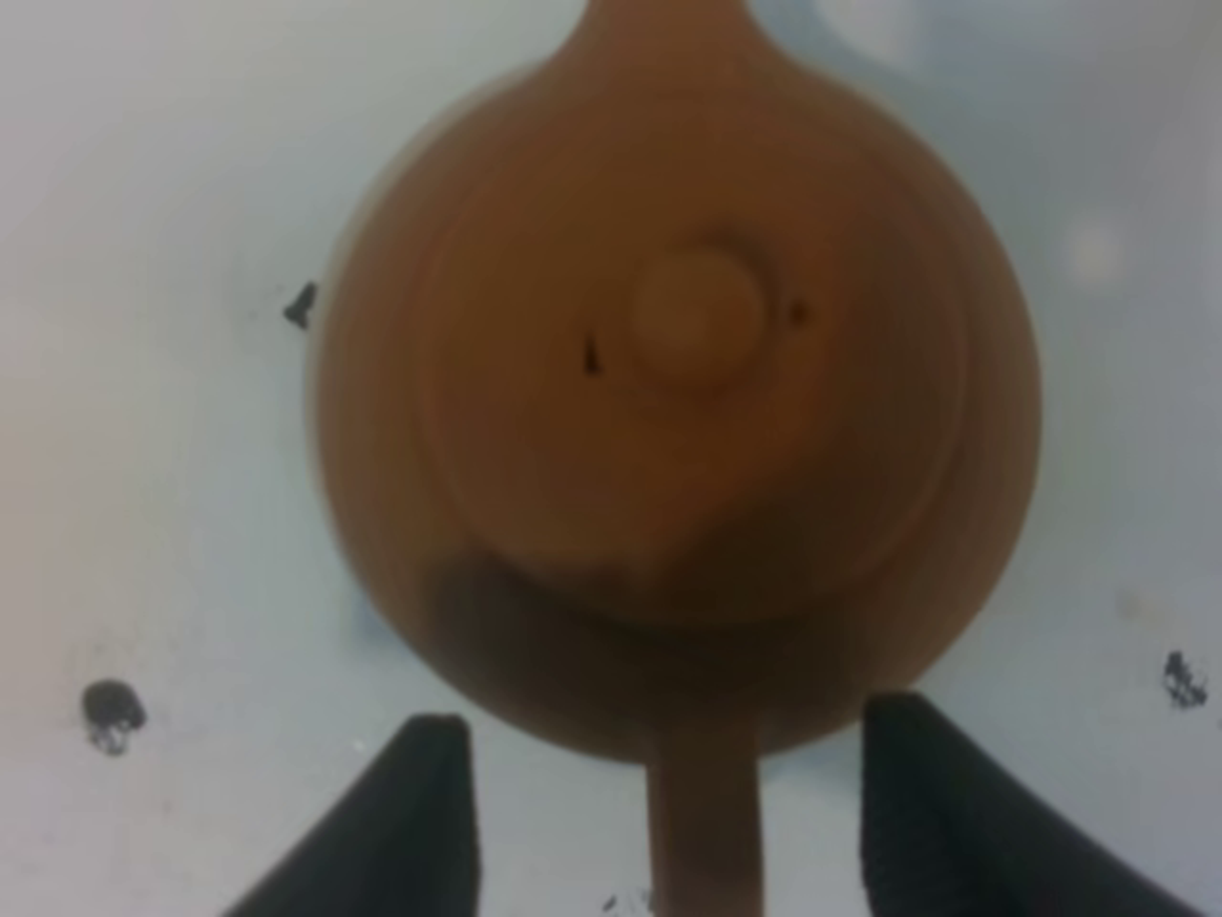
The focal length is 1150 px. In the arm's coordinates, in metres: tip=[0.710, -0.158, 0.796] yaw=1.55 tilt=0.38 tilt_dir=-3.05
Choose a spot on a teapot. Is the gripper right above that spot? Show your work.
Teapot: at (678, 383)
Where the gripper would land: (653, 668)
Error right in the picture ≈ 0.004 m
Error up in the picture ≈ 0.041 m
Picture right, in the arm's axes = (cos(yaw), sin(yaw)) = (cos(1.55), sin(1.55)) = (0.021, 1.000)
Picture up, in the arm's axes = (-sin(yaw), cos(yaw)) = (-1.000, 0.021)
Move = error right × picture right + error up × picture up = 0.004 × (0.021, 1.000) + 0.041 × (-1.000, 0.021) = (-0.041, 0.005) m
Goal = tip + move = (0.710, -0.158) + (-0.041, 0.005) = (0.669, -0.153) m
Length of the move = √((-0.041)² + 0.005²) = 0.041 m
Lined up (within 0.02 m)? 0.041 ≥ 0.02, so no
